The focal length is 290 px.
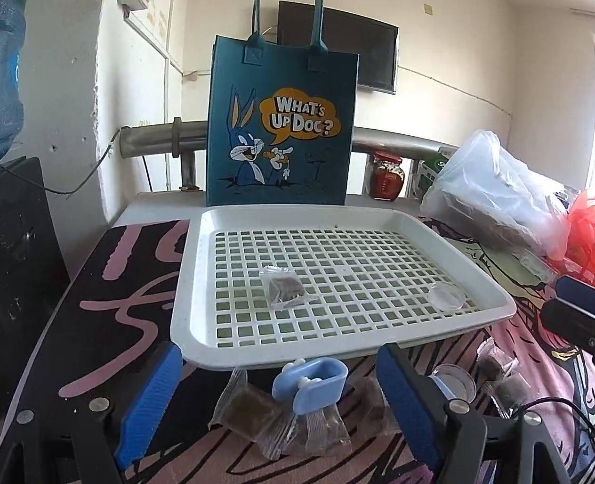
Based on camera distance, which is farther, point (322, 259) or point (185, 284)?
point (322, 259)

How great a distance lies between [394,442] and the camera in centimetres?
14.2

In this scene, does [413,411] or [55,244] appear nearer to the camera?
[413,411]

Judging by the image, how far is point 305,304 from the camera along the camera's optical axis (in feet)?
0.804

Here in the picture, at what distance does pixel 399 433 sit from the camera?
5.85 inches

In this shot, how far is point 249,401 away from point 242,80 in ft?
1.499

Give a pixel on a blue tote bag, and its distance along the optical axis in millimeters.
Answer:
[280,121], 471 millimeters

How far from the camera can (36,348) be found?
155mm

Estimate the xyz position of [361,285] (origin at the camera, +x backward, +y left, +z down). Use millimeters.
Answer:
(-281, -64, 42)

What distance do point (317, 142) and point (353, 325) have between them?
1.202 feet

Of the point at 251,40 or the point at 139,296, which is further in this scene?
the point at 251,40

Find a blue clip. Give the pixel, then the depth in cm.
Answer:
[311,385], 13.4 cm

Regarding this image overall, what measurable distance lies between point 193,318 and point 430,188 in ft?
1.788

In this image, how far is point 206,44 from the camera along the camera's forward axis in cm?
124.8

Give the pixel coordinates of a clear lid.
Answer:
[446,296]

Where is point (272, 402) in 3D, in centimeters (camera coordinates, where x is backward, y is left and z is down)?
(-13.9, 1.3, 8.6)

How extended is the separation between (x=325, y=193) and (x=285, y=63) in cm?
25.1

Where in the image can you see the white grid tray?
(200, 324)

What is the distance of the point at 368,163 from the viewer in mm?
637

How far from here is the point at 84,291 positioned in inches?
9.11

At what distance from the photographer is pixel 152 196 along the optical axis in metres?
0.505
